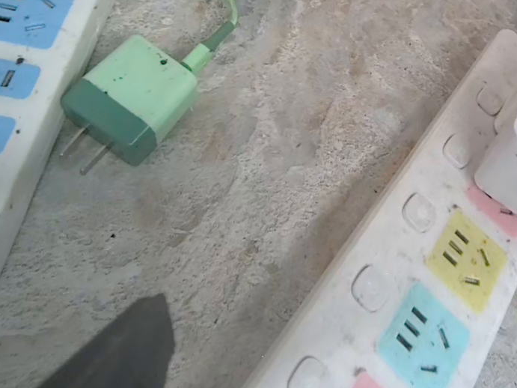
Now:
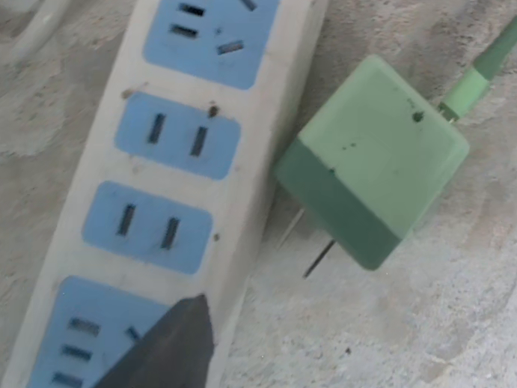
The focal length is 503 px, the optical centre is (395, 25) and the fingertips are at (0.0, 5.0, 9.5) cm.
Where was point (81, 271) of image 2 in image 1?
out of view
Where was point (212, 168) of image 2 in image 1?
[17, 92]
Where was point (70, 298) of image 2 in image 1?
out of view
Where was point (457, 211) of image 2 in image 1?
[194, 141]
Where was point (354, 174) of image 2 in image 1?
[121, 94]
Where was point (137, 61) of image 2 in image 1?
out of view
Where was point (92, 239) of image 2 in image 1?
out of view
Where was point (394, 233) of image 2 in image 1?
[148, 125]
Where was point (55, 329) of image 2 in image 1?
out of view
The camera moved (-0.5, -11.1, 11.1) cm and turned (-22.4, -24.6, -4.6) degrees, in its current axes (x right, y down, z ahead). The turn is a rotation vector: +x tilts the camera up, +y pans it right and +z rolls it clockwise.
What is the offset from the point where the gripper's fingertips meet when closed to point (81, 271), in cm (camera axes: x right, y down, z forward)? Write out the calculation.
In image 1: out of view, so can't triangulate
Estimated depth ≈ 13.2 cm
Right of the camera ≈ -8.2 cm
Down from the camera ≈ 6.0 cm
From the fingertips = (right, down, depth) − fingertips = (-8.2, 6.0, 13.2) − (0.0, 5.0, 9.5) = (-8.2, 1.0, 3.7) cm
Is that point where the fingertips would close? no
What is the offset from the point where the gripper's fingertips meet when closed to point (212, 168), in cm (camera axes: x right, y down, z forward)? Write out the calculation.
In image 1: (17, 92)
Lens distortion: small
Without the rotation = (17, 92) rotated by (22.4, 24.6, 4.6) degrees = (284, -123)
Parallax in y = -123 − 168 = -291 px
Pixels from centre = -123 − 25 = -148 px
Depth = (focal length × move down − pixels from centre × move ahead) ÷ parallax = (503 × (-11.1) − (-148) × 11.1) ÷ (-291) = (-5583.3 − (-1642.8)) ÷ (-291) = -3940.5 ÷ (-291) = 13.5 cm
Right of the camera ≈ -4.9 cm
Down from the camera ≈ 3.5 cm
From the fingertips = (right, down, depth) − fingertips = (-4.9, 3.5, 13.5) − (0.0, 5.0, 9.5) = (-4.9, -1.5, 4.0) cm
Is that point where the fingertips would close? no
